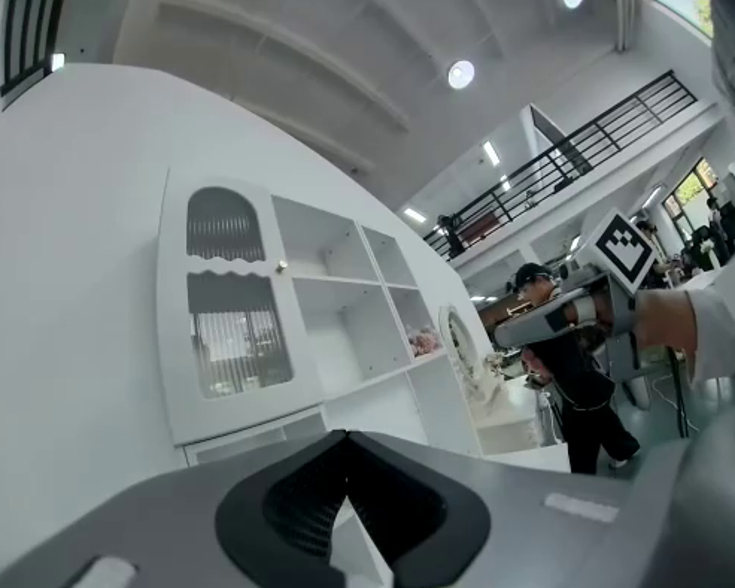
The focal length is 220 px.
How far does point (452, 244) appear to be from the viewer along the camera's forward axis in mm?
4615

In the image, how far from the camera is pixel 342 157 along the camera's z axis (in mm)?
4619

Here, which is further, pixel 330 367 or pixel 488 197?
pixel 488 197

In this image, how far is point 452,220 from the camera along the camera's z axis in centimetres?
471.2

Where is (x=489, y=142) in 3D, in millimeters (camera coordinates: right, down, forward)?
(2822, -3517, 4519)

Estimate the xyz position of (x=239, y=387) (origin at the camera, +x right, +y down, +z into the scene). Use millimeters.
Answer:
(-223, 159, 330)

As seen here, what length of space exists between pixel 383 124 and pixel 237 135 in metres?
4.314

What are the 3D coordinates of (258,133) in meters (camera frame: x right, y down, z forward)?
(-0.673, -1.076, 1.241)

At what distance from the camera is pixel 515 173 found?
3.748 meters

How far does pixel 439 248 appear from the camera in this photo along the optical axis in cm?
499.7

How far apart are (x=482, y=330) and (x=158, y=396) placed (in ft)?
8.970

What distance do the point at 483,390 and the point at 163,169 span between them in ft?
7.078

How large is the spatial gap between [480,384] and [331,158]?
4.964m

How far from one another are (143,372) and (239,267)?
0.347m

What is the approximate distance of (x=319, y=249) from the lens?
1014 mm

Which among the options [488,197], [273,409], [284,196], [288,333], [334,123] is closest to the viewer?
[273,409]

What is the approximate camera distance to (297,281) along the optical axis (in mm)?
582

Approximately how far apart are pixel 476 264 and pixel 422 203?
8.126 ft

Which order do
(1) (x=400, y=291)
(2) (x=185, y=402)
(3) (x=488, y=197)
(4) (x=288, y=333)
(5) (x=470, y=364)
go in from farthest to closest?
(3) (x=488, y=197) > (5) (x=470, y=364) > (1) (x=400, y=291) > (4) (x=288, y=333) > (2) (x=185, y=402)

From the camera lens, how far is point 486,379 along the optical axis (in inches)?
64.29

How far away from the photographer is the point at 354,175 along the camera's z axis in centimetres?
516.0

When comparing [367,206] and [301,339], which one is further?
[367,206]
